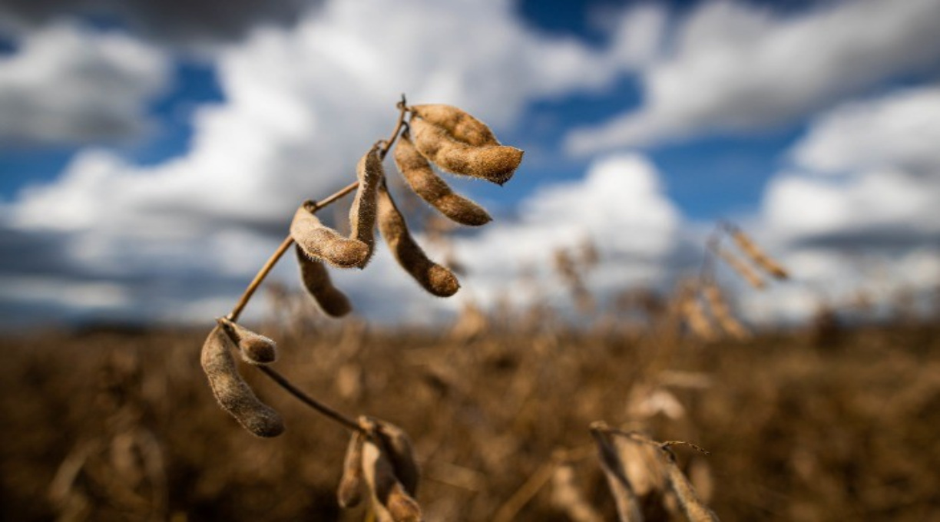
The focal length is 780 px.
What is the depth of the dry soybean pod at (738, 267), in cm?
56.1
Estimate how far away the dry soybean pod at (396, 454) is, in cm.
32.5
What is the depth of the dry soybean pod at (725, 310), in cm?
63.9
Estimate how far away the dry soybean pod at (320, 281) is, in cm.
31.0
